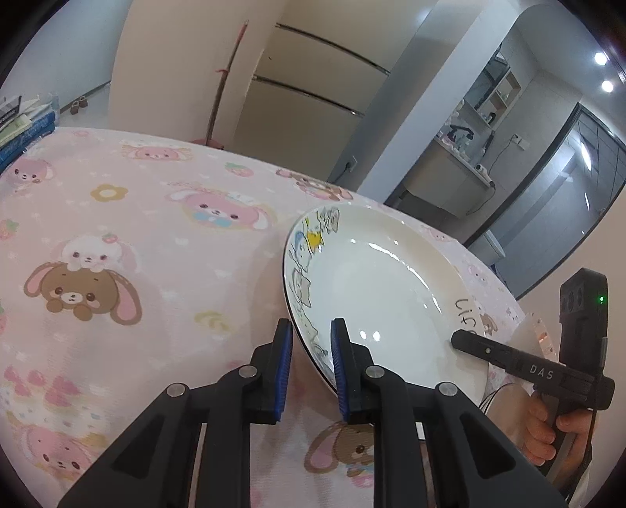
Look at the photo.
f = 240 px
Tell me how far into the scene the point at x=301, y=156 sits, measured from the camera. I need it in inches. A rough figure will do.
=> Looks like 41in.
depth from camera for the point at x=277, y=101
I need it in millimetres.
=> About 803mm from the camera.
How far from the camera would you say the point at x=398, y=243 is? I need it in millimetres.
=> Close to 239mm.
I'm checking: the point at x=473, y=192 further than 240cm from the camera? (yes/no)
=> no
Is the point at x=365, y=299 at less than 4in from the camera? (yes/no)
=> no
